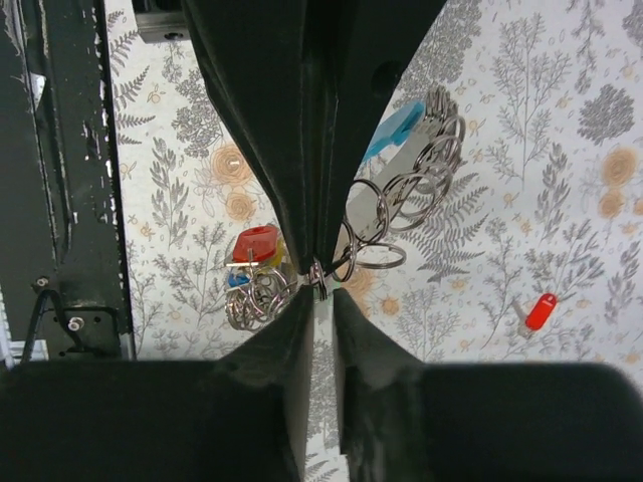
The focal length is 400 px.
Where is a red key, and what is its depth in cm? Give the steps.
Location: (546, 305)
Edges: (530, 328), (552, 294)
Span in pixels = √((552 − 530)² + (328 − 294)²) = 40 px
Real span ≈ 4.9 cm
Distance = focal length × real span / span in pixels = 400 × 4.9 / 40 = 49.0 cm
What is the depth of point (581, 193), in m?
0.429
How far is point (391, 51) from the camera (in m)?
0.084
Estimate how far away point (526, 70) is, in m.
0.387
